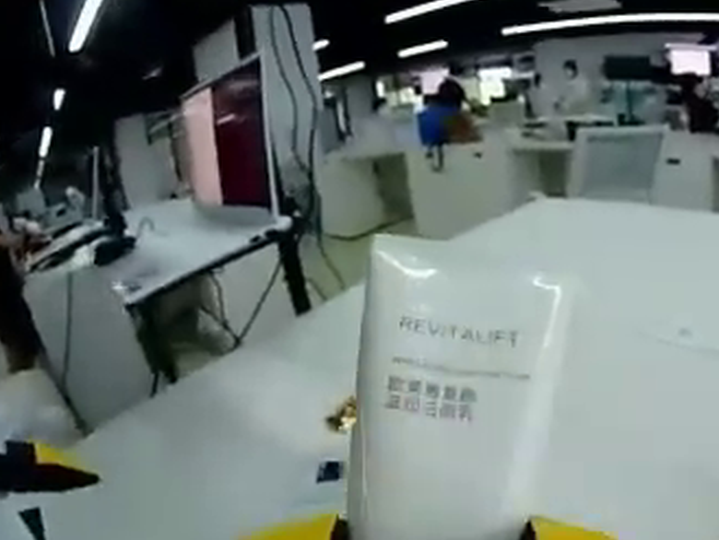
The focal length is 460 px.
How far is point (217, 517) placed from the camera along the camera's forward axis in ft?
1.042

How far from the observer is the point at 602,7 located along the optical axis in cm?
475.7

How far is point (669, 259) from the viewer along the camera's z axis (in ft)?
1.982

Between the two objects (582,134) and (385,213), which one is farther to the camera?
(385,213)

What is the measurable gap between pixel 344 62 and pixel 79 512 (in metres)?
6.048

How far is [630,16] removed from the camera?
4627 millimetres

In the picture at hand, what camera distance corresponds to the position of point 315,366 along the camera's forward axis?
1.718 feet

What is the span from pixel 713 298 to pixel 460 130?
2631mm

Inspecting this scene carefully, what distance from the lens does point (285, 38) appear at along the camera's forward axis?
4.517 meters

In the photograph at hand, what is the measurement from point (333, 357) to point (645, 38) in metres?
6.394

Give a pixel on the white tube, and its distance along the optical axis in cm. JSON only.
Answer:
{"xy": [438, 484], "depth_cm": 9.4}

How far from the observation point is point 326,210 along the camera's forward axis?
4025mm

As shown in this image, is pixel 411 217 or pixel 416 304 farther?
pixel 411 217

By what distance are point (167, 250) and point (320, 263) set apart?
9.428 feet

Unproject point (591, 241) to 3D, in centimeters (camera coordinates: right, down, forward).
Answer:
(40.1, -5.5, 73.4)

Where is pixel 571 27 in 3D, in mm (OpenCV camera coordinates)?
(2605, -3268, 4993)

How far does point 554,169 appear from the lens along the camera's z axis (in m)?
2.570

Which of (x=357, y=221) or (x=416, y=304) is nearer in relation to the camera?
(x=416, y=304)
